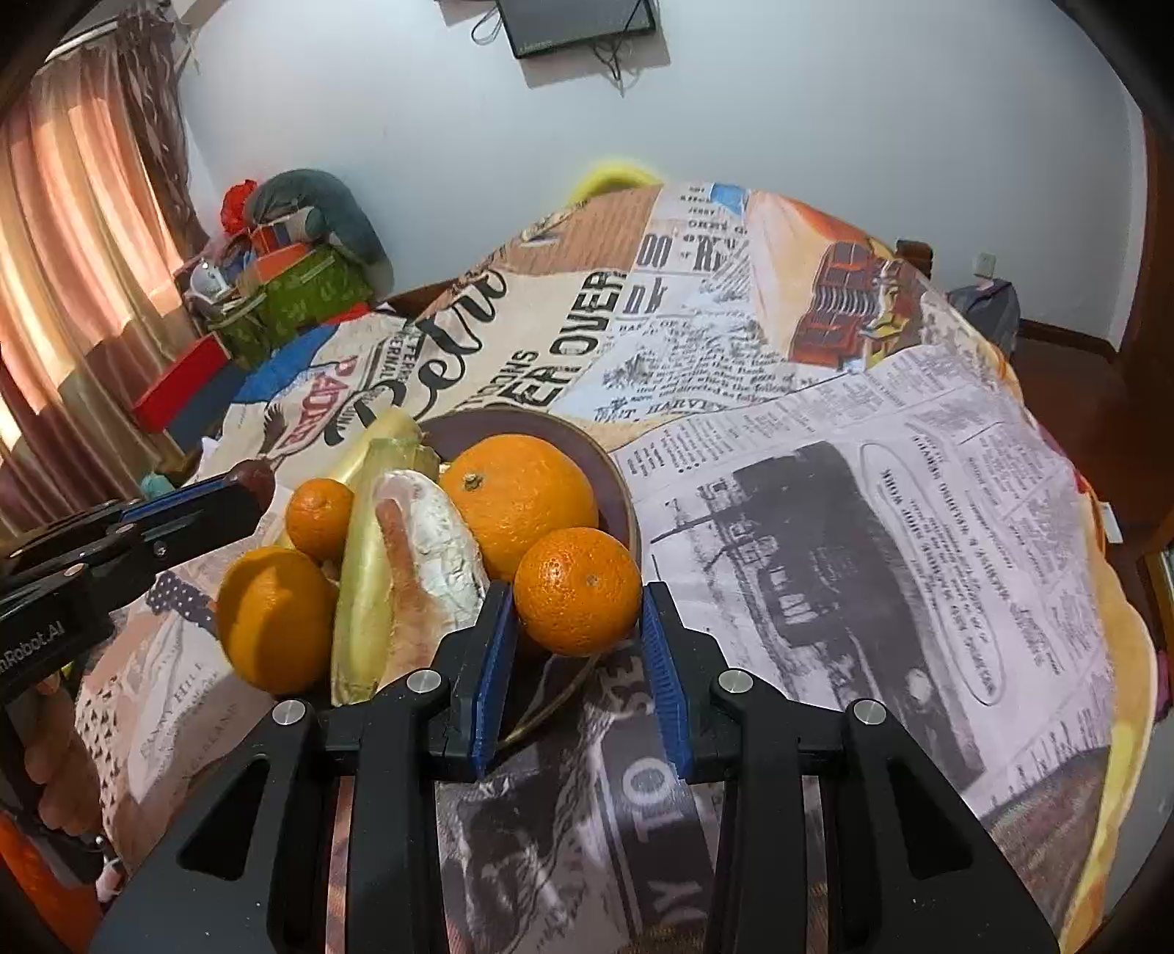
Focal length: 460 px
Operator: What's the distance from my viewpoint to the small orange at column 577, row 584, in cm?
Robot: Approx. 10.6 centimetres
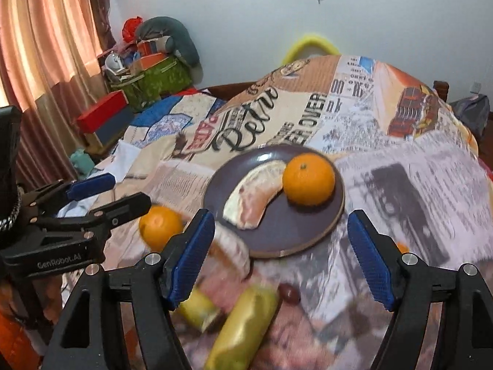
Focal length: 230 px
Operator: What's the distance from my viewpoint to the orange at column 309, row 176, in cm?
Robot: Approx. 26.5 centimetres
